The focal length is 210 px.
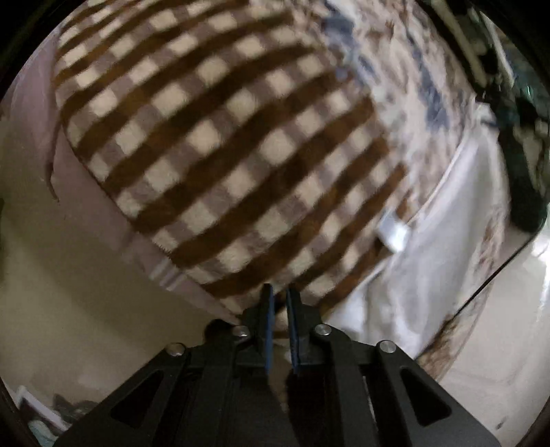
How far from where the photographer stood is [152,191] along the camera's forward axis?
0.10 m

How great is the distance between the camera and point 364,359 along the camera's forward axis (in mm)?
64

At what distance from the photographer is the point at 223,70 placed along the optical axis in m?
0.09

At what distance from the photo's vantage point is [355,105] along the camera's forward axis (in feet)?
0.43

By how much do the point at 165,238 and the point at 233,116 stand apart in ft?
0.26

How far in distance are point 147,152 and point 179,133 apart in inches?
0.77

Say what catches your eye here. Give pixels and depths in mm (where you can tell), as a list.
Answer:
- black cable [494,274]
- shirt [447,240]: 199 mm

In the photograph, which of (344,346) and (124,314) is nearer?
(344,346)

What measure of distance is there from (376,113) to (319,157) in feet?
0.24

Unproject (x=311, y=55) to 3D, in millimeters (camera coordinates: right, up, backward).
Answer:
(24, 122, -106)

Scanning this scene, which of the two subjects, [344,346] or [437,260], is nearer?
[344,346]

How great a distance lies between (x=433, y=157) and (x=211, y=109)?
0.732ft

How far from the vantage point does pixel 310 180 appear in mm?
136

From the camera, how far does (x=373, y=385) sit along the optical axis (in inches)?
2.21

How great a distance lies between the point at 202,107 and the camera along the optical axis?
92 millimetres

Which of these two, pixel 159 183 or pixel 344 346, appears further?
pixel 159 183

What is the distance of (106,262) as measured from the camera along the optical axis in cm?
44.3

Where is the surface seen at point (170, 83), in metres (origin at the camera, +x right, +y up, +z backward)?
(-0.057, 0.081, -0.082)
